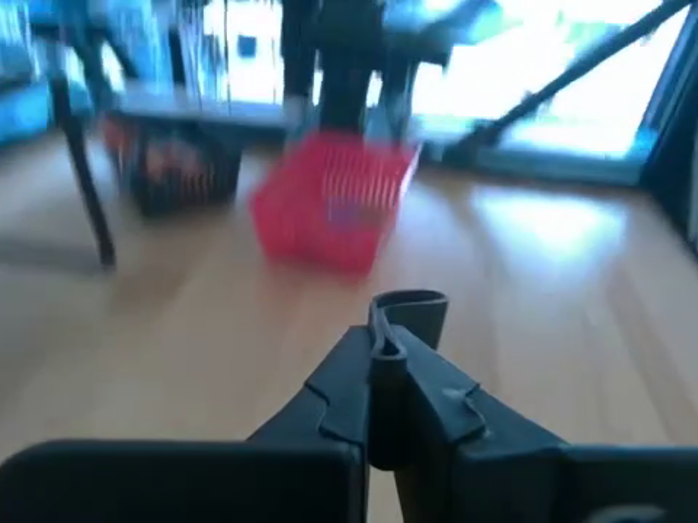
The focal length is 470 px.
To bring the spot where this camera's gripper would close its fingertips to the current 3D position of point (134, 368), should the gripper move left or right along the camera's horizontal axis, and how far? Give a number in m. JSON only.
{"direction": "left", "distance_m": 0.141}

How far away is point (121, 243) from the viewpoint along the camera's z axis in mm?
403

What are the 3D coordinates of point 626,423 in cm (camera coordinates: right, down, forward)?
(16.3, 9.5, 28.0)

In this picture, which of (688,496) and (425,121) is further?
(425,121)

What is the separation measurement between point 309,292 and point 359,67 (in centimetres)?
26.7

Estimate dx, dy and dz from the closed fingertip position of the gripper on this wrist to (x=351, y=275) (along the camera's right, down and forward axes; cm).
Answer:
(-0.4, -0.9, 26.9)

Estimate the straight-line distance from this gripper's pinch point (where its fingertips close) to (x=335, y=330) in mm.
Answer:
223

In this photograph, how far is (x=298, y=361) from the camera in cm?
30.4

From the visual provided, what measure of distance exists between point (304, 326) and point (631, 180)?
16.98 inches

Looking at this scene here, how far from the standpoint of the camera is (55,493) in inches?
1.38

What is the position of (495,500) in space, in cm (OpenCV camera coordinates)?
(1.5, 2.4, 4.8)

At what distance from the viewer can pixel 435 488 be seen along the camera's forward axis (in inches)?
2.61

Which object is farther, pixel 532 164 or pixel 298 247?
pixel 532 164

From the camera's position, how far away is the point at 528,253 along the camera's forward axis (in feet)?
1.40

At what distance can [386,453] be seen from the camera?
3.45 inches

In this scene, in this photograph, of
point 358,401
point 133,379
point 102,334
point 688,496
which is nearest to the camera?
point 688,496

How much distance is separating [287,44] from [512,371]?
1.281 ft

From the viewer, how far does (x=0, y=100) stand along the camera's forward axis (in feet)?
0.79

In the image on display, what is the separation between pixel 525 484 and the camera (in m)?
0.04

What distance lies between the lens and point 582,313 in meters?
0.36

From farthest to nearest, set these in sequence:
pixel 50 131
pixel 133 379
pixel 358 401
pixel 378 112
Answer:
pixel 50 131 → pixel 378 112 → pixel 133 379 → pixel 358 401

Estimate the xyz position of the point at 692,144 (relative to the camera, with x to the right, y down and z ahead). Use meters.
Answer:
(0.345, -0.118, 0.484)

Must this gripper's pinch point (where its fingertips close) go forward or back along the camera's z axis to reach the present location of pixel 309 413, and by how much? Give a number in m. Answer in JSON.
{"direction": "back", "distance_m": 0.045}

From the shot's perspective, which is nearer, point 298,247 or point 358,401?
point 358,401

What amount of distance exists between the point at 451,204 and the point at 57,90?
359 mm

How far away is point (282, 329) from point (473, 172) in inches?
13.28

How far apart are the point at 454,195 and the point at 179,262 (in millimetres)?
294
